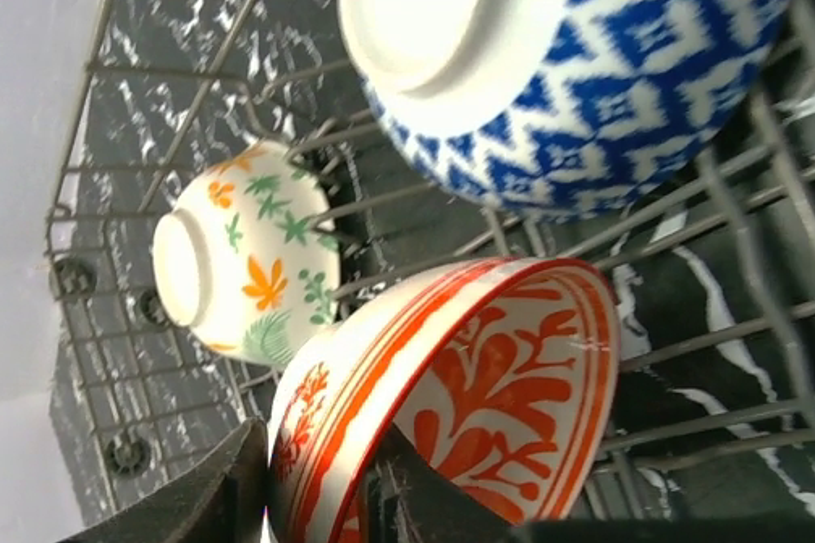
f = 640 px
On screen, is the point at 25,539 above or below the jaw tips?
Below

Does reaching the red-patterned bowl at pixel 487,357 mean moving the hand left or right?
Right

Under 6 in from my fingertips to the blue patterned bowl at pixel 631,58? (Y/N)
Y

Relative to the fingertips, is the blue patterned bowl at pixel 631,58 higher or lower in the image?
Higher

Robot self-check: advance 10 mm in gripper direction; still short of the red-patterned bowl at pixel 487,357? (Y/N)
Y

